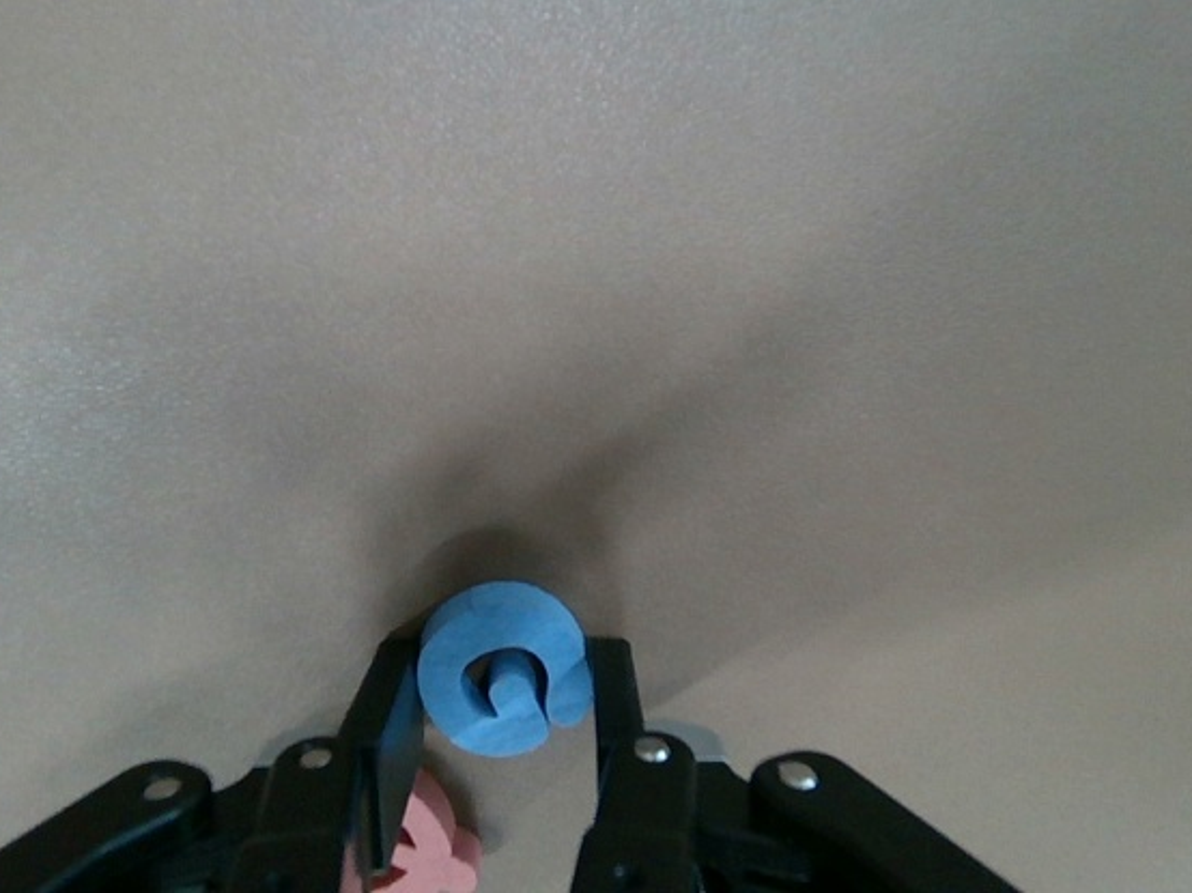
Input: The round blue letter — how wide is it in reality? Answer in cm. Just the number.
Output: 3.0
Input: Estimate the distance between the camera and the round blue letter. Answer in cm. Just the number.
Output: 14.6
